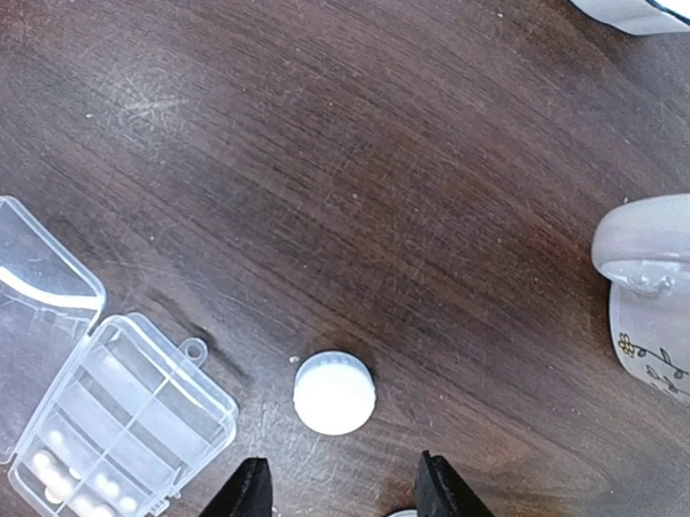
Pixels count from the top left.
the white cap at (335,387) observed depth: 5 inches
